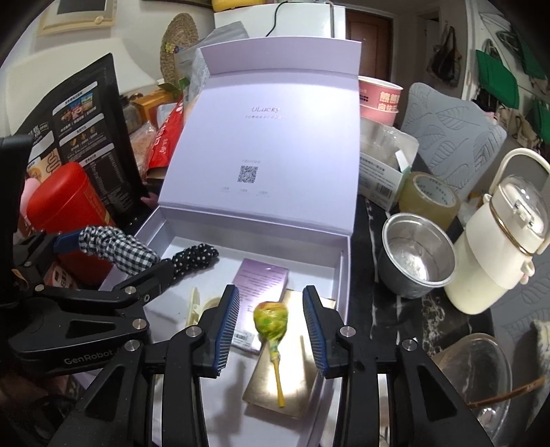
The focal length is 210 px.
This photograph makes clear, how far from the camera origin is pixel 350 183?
0.190 m

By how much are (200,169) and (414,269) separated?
277mm

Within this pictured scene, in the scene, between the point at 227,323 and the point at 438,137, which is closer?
the point at 227,323

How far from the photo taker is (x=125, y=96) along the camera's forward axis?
29.5cm

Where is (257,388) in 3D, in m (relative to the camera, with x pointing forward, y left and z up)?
(0.119, 0.009, -0.107)

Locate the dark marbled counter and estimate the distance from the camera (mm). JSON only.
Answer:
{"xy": [372, 309], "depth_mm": 194}

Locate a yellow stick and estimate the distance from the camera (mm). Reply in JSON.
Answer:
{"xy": [270, 318], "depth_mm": 142}

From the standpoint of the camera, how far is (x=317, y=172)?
0.649 feet

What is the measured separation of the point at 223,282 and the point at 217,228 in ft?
0.196

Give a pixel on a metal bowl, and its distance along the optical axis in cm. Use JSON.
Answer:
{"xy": [418, 252], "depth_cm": 21.4}

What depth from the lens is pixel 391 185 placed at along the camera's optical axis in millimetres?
260

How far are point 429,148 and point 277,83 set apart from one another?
1.546 feet

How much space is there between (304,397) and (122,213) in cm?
34.2

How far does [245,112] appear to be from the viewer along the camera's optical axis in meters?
0.225

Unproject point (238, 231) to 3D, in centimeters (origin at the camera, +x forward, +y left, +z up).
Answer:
(22.3, 3.3, 0.3)

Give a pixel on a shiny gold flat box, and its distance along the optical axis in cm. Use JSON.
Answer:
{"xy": [292, 378], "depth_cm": 12.3}

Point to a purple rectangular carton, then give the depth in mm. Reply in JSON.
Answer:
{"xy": [262, 277], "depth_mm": 203}

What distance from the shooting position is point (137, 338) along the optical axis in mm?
74

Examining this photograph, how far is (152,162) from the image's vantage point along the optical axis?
249mm

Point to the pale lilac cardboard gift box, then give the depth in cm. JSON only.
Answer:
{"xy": [345, 274], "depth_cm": 16.8}

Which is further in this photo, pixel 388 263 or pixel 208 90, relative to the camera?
pixel 208 90

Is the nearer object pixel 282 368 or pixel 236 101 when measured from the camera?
pixel 282 368

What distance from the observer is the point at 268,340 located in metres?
0.143
